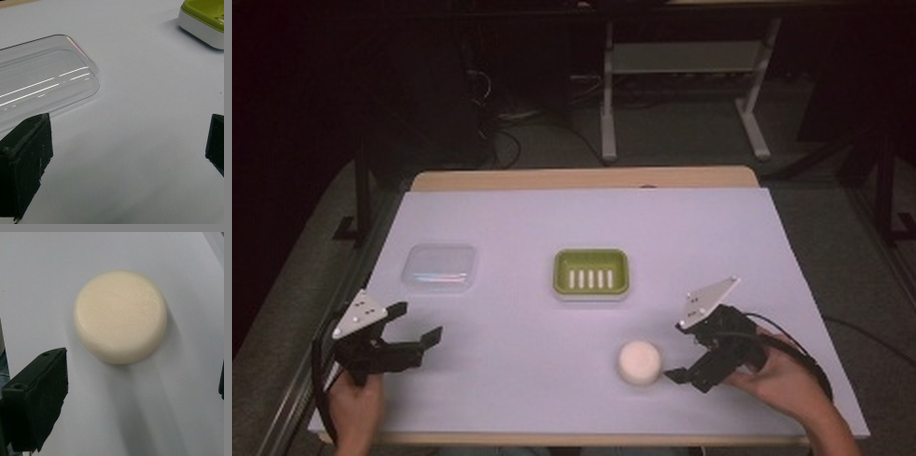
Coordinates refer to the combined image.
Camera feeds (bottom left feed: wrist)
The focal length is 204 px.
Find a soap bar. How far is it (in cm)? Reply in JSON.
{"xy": [121, 316], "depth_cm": 13.6}
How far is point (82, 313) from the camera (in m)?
0.14
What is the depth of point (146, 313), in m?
0.14
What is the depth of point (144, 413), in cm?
14.9
